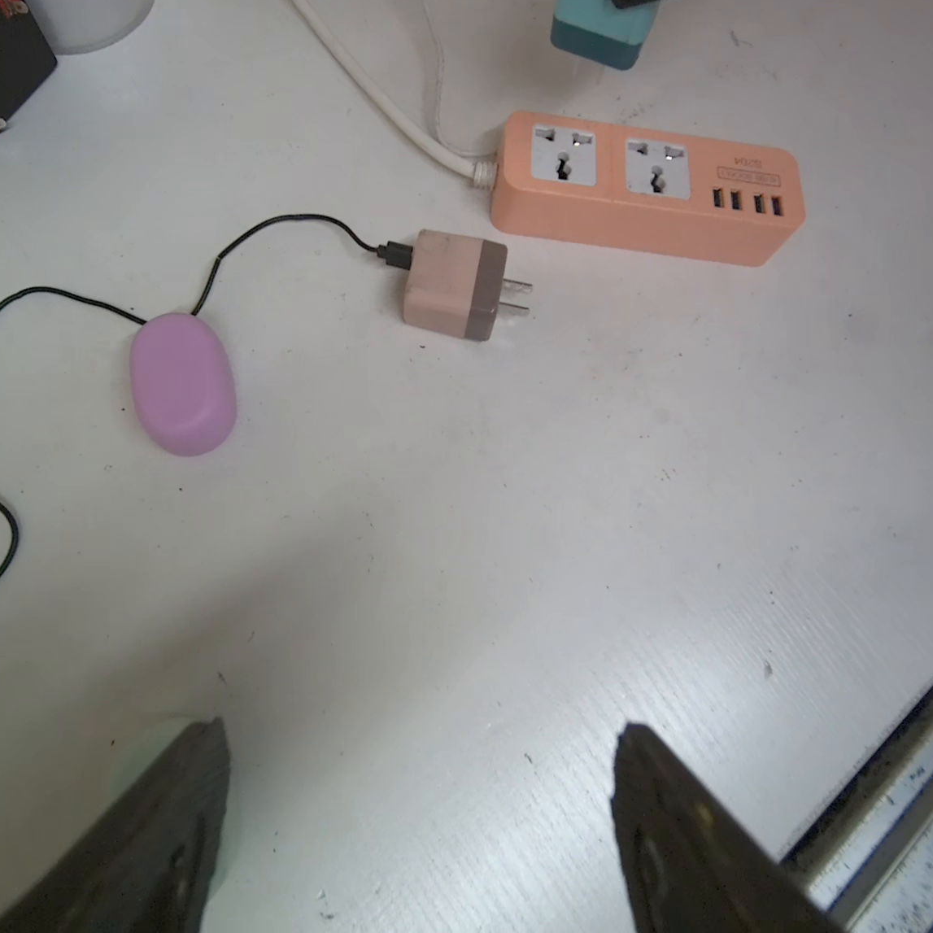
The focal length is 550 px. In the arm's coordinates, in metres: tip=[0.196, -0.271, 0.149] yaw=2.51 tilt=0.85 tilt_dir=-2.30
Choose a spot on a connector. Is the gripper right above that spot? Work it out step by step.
Connector: at (457, 284)
Going straight down, the gripper lands at: (382, 705)
Offset right in the picture ≈ 0.029 m
Offset up in the picture ≈ 0.171 m
Picture right, in the arm's axes = (cos(yaw), sin(yaw)) = (cos(2.51), sin(2.51)) = (-0.807, 0.590)
Picture up, in the arm's axes = (-sin(yaw), cos(yaw)) = (-0.590, -0.807)
Move = offset right · picture right + offset up · picture up = 0.029 · (-0.807, 0.590) + 0.171 · (-0.590, -0.807) = (-0.124, -0.121) m
New position = tip + move = (0.196, -0.271) + (-0.124, -0.121) = (0.072, -0.392) m
Length of the move = √((-0.124)² + (-0.121)²) = 0.173 m
Lined up (within 0.02 m)? 0.173 ≥ 0.02, so no
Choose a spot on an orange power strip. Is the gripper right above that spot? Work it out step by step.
Orange power strip: at (609, 185)
Going straight down, the gripper lands at: (382, 705)
Offset right in the picture ≈ 0.107 m
Offset up in the picture ≈ 0.223 m
Picture right, in the arm's axes = (cos(yaw), sin(yaw)) = (cos(2.51), sin(2.51)) = (-0.807, 0.590)
Picture up, in the arm's axes = (-sin(yaw), cos(yaw)) = (-0.590, -0.807)
Move = offset right · picture right + offset up · picture up = 0.107 · (-0.807, 0.590) + 0.223 · (-0.590, -0.807) = (-0.218, -0.117) m
New position = tip + move = (0.196, -0.271) + (-0.218, -0.117) = (-0.022, -0.388) m
Length of the move = √((-0.218)² + (-0.117)²) = 0.247 m
Lined up (within 0.02 m)? 0.247 ≥ 0.02, so no
